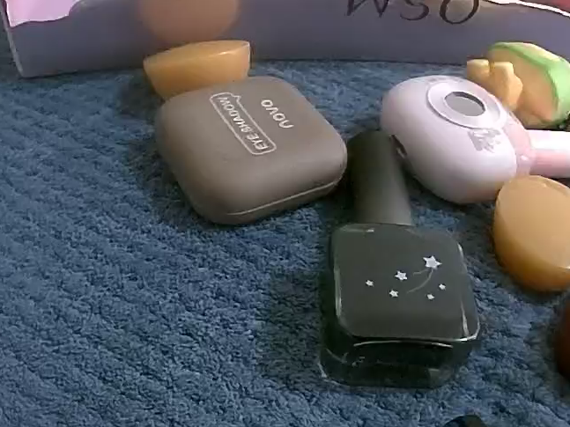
Moving the shallow purple box at pixel (327,33) so it sits at the black polish bottle: farther from the camera, or closer to the camera?
Answer: Closer.
the move from the black polish bottle at pixel (399,292) to the pink mini fan at pixel (461,135) in camera left/right, up/down, forward/back?
Answer: Right by 34 millimeters, up by 45 millimeters, forward by 33 millimeters.
If the black polish bottle stays put, which way does the grey eyeshadow case at pixel (254,156) go to reach it, right or left?
Answer: Right.
To reach the pink mini fan, which way would the shallow purple box at pixel (327,33) need to slide across the image, right or left?
Answer: Right.
Is the shallow purple box at pixel (327,33) located up or down from the black polish bottle, as seen in the picture?
Answer: Up.
I need the image direction: is the grey eyeshadow case at pixel (254,156) up or down from the shallow purple box at pixel (327,33) in this shot?
Answer: Down.
Would the grey eyeshadow case at pixel (254,156) be too wide for fingers opened to 80 millimeters?
Answer: Nope.
